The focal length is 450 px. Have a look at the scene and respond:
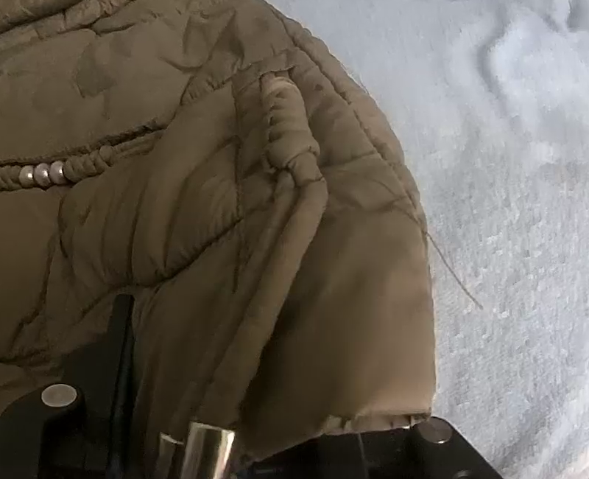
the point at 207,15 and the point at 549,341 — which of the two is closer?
the point at 549,341

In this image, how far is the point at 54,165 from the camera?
0.628 ft

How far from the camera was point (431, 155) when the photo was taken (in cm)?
21.2

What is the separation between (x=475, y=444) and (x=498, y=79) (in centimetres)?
19.1

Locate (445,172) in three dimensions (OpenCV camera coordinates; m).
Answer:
(0.072, -0.029, 0.206)

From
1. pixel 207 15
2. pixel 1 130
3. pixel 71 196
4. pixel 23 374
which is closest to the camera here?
pixel 23 374

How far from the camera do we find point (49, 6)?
0.877 feet

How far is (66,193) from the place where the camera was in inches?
7.40

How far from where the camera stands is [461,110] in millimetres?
226

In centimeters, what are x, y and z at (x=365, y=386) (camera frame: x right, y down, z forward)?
(1.2, 2.3, 7.0)

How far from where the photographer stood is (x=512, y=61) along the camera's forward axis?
0.807 ft

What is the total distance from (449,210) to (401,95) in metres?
0.08

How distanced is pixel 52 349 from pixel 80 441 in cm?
10.2

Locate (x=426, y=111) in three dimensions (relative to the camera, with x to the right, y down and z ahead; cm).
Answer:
(7.2, -6.4, 22.8)

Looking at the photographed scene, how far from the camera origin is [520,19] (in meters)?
0.27

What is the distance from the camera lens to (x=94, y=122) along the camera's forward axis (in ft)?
0.67

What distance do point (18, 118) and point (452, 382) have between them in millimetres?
256

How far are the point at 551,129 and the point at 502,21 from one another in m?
0.11

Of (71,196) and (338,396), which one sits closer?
(338,396)

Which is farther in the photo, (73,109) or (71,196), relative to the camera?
(73,109)

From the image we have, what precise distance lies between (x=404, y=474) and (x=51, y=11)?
13.85 inches

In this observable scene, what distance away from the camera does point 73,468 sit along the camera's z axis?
60 mm

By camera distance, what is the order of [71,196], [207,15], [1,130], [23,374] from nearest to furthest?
[23,374] < [71,196] < [1,130] < [207,15]
